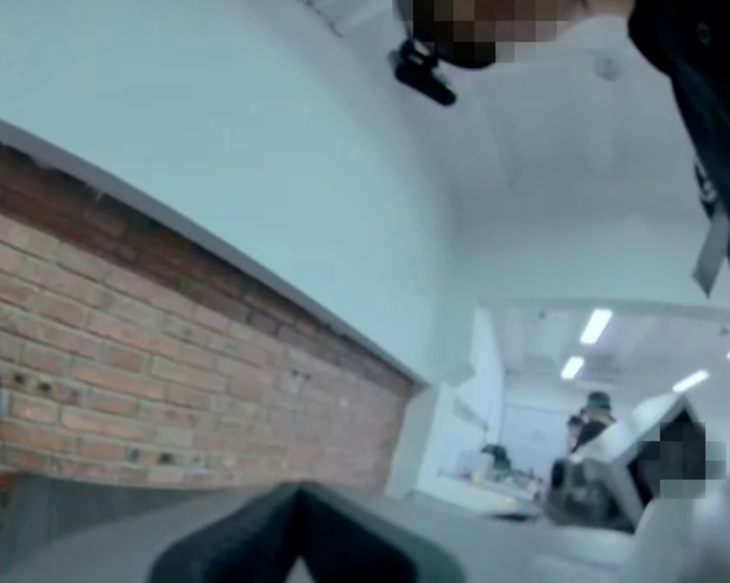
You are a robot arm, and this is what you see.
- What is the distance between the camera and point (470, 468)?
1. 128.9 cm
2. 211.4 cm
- 2
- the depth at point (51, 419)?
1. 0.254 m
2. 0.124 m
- 1
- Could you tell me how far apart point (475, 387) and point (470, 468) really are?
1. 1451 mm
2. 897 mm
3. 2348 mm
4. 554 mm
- 2
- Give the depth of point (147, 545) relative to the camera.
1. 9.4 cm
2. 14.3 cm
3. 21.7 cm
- 3
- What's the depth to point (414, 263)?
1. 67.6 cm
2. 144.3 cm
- 2
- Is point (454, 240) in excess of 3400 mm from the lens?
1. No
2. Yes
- 1
